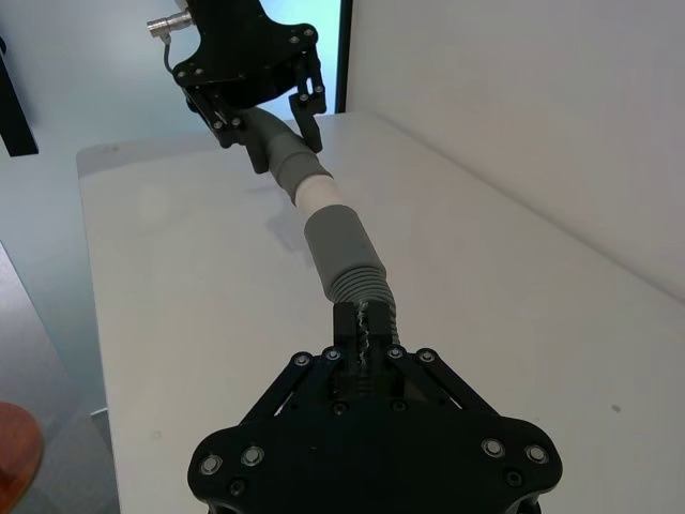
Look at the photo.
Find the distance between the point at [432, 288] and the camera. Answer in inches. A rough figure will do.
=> 15 inches
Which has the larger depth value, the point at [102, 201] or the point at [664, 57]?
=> the point at [102, 201]
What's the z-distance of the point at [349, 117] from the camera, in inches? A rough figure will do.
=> 27 inches
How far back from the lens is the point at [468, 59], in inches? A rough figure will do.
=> 20 inches
